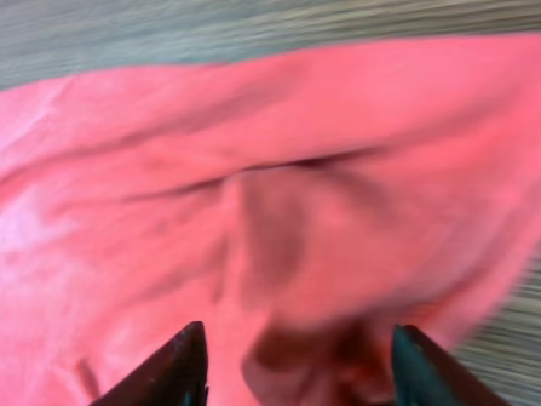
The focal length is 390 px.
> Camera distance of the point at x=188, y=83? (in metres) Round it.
0.15
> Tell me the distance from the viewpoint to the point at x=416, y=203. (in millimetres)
106
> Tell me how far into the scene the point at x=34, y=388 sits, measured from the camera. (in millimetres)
192
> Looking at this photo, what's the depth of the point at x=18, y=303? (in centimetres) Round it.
20
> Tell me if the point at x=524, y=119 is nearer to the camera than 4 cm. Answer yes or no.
No.
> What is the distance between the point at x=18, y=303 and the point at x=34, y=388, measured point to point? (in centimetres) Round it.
4
